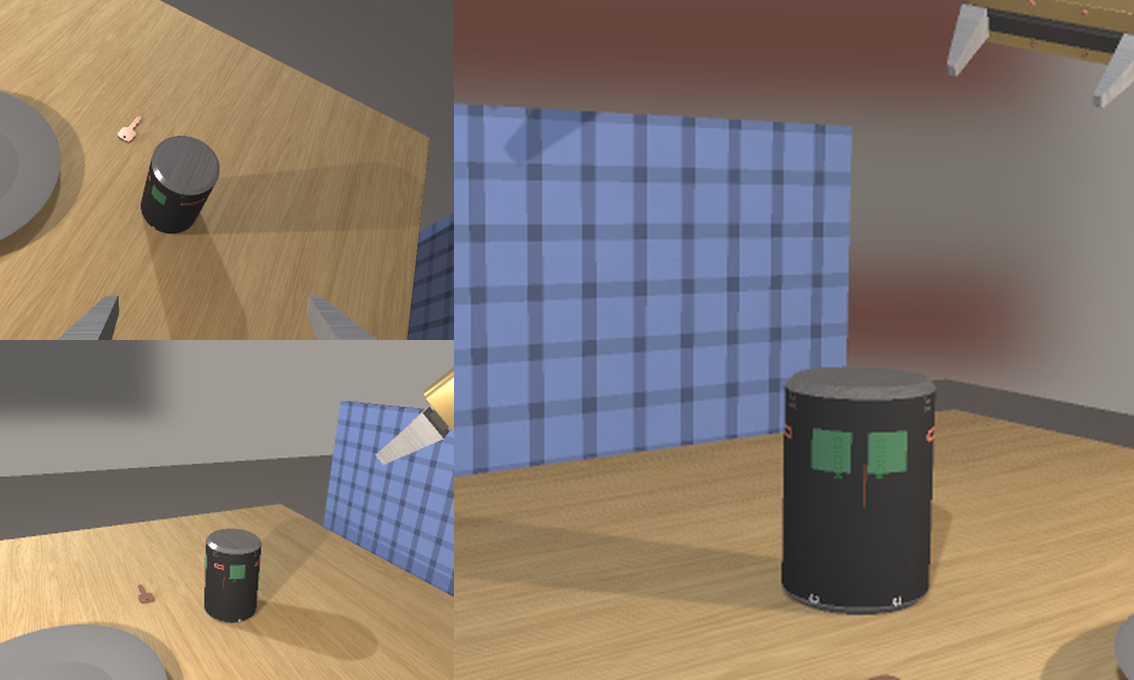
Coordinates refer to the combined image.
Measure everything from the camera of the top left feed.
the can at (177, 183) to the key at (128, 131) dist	183 millimeters
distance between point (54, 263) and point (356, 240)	396 millimeters
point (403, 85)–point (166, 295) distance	2281 millimeters
